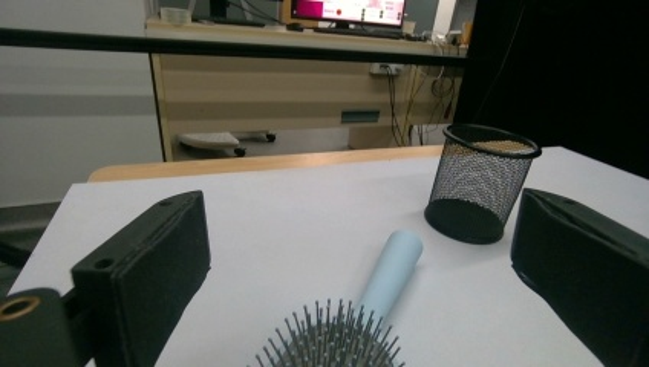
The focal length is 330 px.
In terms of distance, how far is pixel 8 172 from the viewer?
1149 millimetres

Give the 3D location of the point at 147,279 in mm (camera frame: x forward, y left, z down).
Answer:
(65, 35, 19)

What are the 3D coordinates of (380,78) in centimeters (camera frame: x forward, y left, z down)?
(157.2, -26.2, -49.7)

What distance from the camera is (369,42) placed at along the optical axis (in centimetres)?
144.6

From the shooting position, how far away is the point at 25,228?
123.1 cm

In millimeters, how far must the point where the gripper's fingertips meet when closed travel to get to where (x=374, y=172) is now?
354

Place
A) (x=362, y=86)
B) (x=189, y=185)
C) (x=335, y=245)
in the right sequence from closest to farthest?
(x=335, y=245) < (x=189, y=185) < (x=362, y=86)

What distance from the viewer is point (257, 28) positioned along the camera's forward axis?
1.434 meters

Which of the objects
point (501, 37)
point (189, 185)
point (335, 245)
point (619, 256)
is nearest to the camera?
point (619, 256)

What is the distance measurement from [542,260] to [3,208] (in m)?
1.648

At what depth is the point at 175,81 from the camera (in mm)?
1269

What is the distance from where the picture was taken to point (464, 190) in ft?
1.027

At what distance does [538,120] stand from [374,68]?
2.355 feet

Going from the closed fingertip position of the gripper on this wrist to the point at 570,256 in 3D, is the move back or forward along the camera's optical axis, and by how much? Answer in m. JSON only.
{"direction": "back", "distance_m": 0.041}

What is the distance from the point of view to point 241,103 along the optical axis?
141.5cm

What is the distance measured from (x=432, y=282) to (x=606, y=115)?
39.13 inches

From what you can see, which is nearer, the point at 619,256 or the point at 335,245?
the point at 619,256

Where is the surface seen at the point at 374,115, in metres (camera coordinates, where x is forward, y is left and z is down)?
(1.665, -0.247, -0.342)

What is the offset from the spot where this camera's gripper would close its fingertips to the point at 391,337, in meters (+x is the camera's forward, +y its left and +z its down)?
(0.107, -0.034, 0.095)

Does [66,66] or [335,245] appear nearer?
[335,245]

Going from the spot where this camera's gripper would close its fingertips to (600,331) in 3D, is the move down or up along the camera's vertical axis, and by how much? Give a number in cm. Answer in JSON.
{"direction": "down", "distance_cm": 2.2}

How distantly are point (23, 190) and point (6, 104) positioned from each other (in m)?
0.313

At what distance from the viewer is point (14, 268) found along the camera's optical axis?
104.4cm

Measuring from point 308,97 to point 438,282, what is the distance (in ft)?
4.400

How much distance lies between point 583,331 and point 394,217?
28.9 centimetres

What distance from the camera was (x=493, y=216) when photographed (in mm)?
316

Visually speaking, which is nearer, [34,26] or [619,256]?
[619,256]
